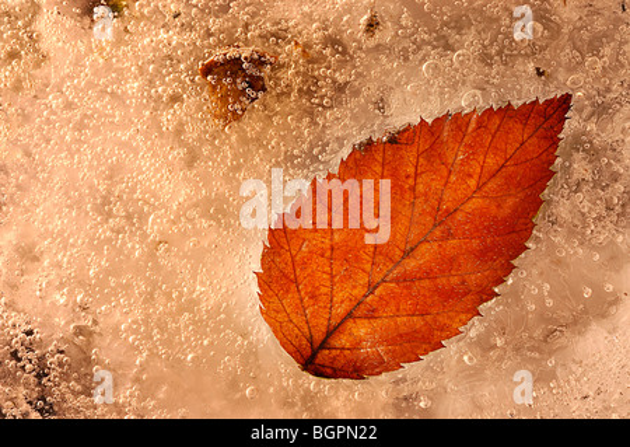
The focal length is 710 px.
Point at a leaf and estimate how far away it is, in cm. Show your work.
Pixel: (422, 248)
Edge pixels: (284, 346), (570, 100)
Size in pixels = sqrt((570 - 284)^2 + (346 - 100)^2) = 377 px
Physical size: about 4.9 cm
Distance from the camera = focal length * physical size / size in pixels = 710 * 4.9 / 377 = 9.2 cm
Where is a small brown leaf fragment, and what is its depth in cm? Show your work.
Pixel: (234, 81)
Edge pixels: (214, 121), (251, 48)
Size in pixels = sqrt((251 - 214)^2 + (121 - 48)^2) = 82 px
Physical size: about 1.1 cm
Distance from the camera = focal length * physical size / size in pixels = 710 * 1.1 / 82 = 9.5 cm
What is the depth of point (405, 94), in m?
0.100
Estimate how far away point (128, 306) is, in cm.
10.2
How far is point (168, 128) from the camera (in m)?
0.101
